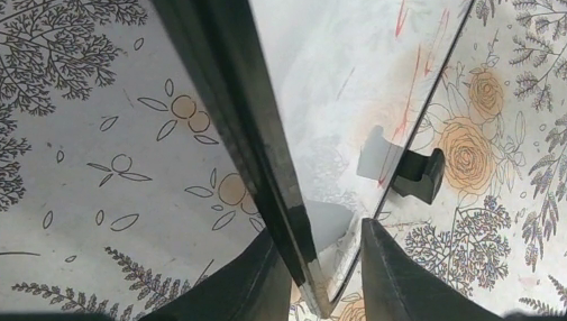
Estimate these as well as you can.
camera depth of the spot at (466, 230) (inches)	9.3
the spot at (502, 186) camera distance (inches)	9.9
line length the spot at (466, 230) to the spot at (502, 186) (inches)	1.5
more distant: the spot at (559, 27) or the spot at (448, 314)	spot at (559, 27)
Euclidean distance the spot at (495, 3) to the spot at (188, 278) (inches)	9.1
the spot at (495, 3)/the spot at (144, 100) closer to camera	spot at (144, 100)
lens-to-spot at (188, 278) distance (inches)	7.1
